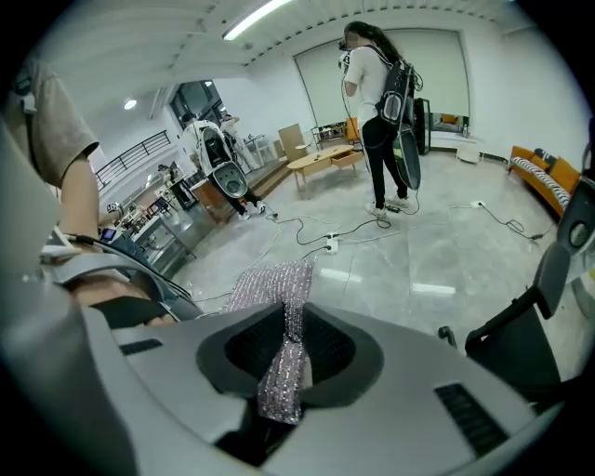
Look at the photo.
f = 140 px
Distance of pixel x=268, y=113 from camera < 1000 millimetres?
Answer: no
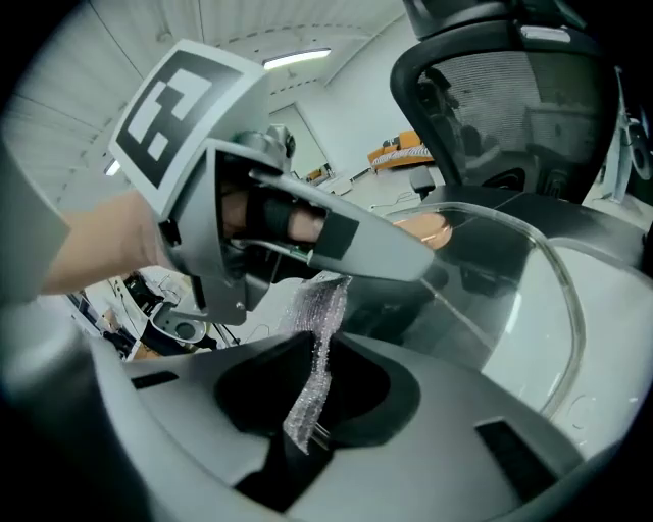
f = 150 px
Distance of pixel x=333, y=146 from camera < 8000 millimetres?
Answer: yes
